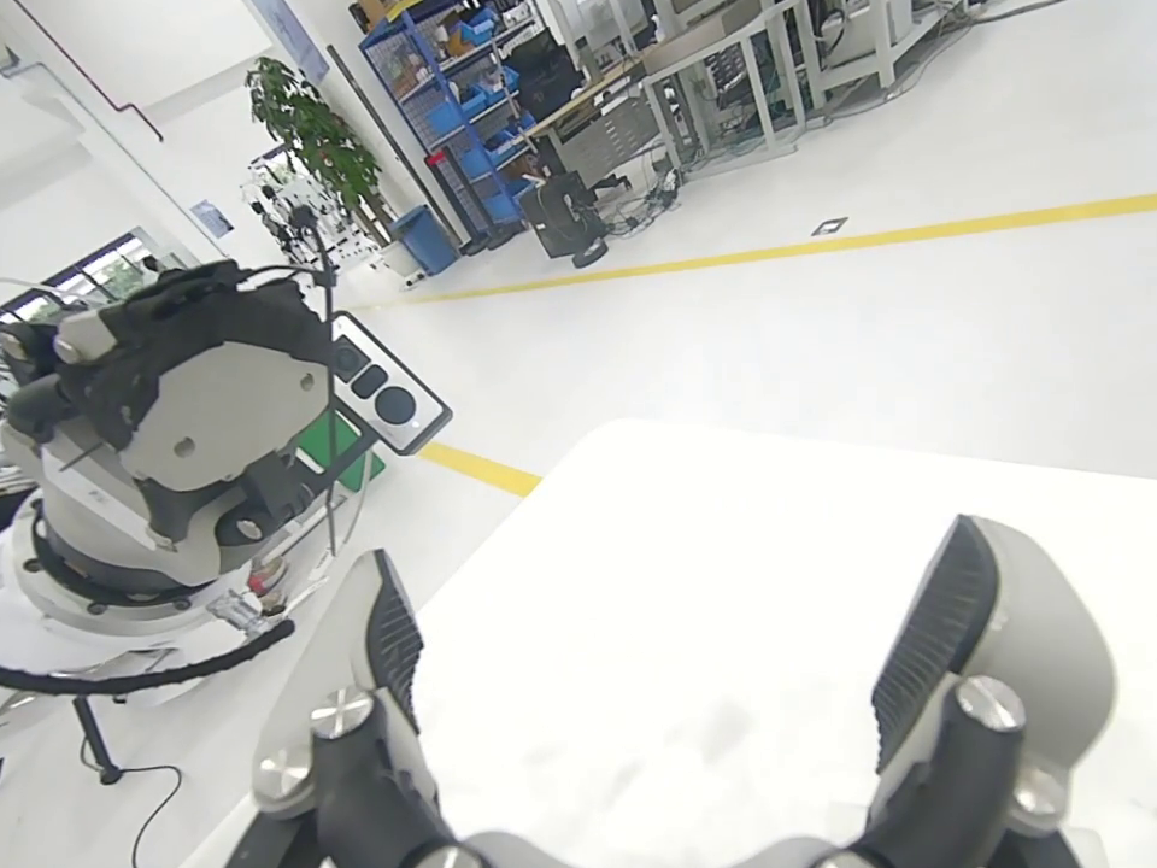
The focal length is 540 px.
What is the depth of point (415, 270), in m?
4.813
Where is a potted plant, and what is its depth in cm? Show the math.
Position in the image: (287, 103)
Edges: (306, 169), (350, 126)
Size in pixels = √((350 − 306)² + (169 − 126)²) = 62 px
Real size ≈ 49.0 cm
Distance = focal length × real size / size in pixels = 540 × 49.0 / 62 = 426.8 cm
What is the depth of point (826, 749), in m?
0.277
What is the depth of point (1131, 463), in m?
1.030
